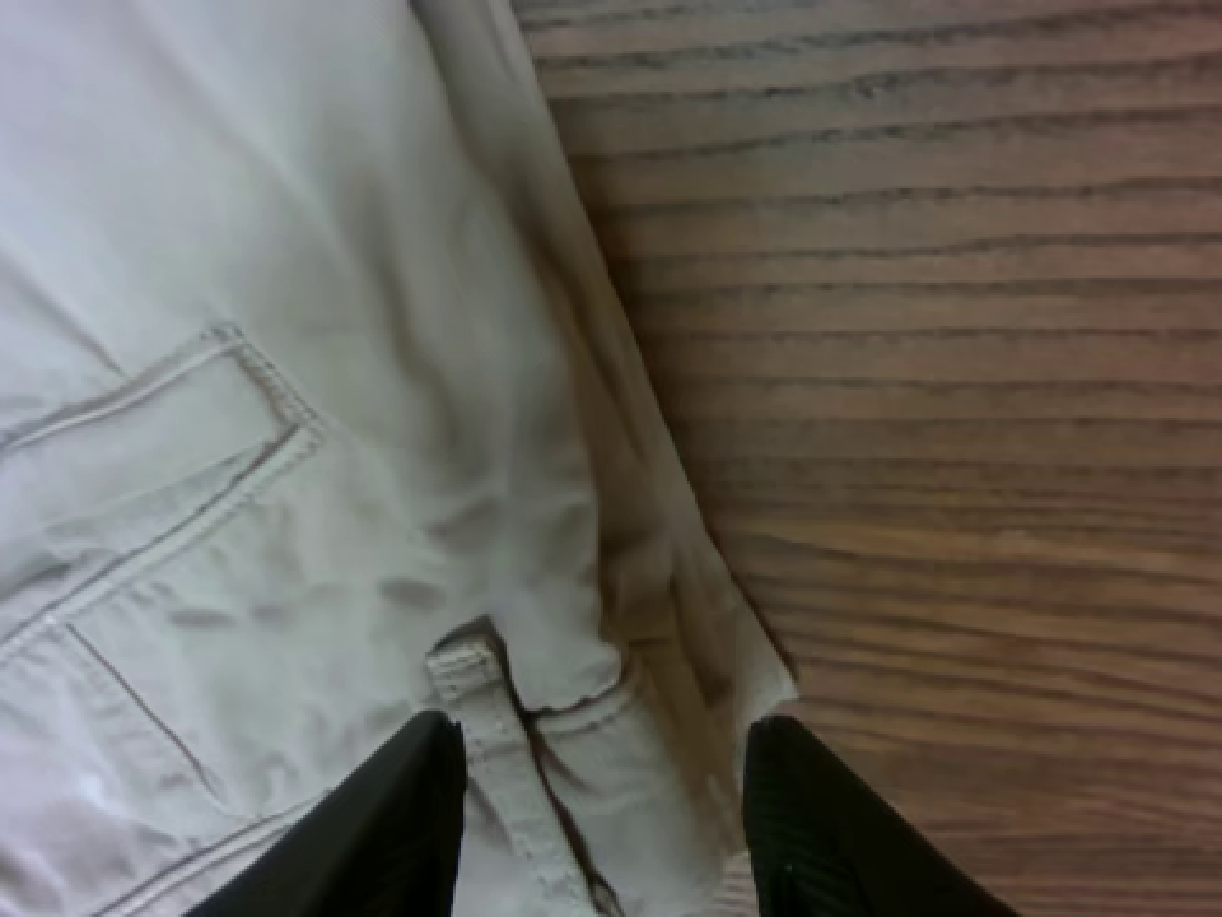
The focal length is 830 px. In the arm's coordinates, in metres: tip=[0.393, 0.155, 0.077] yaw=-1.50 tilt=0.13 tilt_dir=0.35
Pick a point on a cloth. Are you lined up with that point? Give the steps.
Cloth: pixel (232, 431)
Where the gripper would land: (615, 517)
Error right in the picture ≈ -0.079 m
Error up in the picture ≈ 0.016 m
Picture right, in the arm's axes = (cos(yaw), sin(yaw)) = (cos(-1.50), sin(-1.50)) = (0.071, -0.997)
Picture up, in the arm's axes = (-sin(yaw), cos(yaw)) = (0.997, 0.071)
Move = error right × picture right + error up × picture up = -0.079 × (0.071, -0.997) + 0.016 × (0.997, 0.071) = (0.010, 0.080) m
Goal = tip + move = (0.393, 0.155) + (0.010, 0.080) = (0.403, 0.235) m
Distance to move = √(0.010² + 0.080²) = 0.081 m
Lined up (within 0.02 m)? 0.081 ≥ 0.02, so no
